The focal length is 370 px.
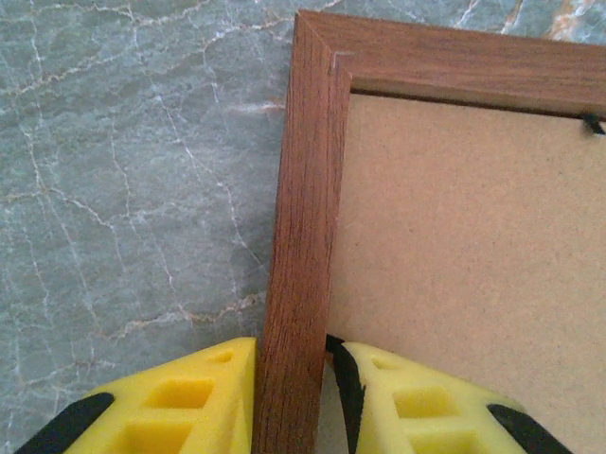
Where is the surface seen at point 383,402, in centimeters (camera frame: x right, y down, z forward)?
(1.5, 3.0, 6.4)

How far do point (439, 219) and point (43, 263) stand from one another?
4.23 inches

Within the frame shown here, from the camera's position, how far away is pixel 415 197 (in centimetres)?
9.9

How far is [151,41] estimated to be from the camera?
0.103 metres

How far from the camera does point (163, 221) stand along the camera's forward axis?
0.332ft

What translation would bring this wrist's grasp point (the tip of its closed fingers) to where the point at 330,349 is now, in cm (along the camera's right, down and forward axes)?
(0.7, -0.3, 0.3)

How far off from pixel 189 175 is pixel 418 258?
0.066 m

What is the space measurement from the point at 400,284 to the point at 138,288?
7.0cm

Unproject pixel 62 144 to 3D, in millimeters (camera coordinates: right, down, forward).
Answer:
(-64, -23, 101)

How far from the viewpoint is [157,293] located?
0.330 feet

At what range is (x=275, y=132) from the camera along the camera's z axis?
0.103 metres

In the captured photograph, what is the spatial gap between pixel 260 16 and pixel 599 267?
0.117m

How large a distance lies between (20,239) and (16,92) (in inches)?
1.59

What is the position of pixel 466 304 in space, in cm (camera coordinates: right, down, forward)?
(4.5, 2.1, 10.0)

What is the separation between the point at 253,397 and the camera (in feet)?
0.285

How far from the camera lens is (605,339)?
10.2 centimetres

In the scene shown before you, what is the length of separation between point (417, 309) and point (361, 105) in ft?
0.184

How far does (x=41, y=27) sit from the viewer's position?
0.101 metres

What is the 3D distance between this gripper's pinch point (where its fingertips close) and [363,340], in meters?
0.017

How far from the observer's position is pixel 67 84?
10.1 centimetres

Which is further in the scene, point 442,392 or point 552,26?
point 552,26

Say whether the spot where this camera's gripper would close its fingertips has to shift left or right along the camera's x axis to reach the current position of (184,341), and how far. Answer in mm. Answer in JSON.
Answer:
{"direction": "left", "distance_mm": 32}

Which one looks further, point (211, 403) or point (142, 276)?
point (142, 276)

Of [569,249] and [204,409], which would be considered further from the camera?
[569,249]
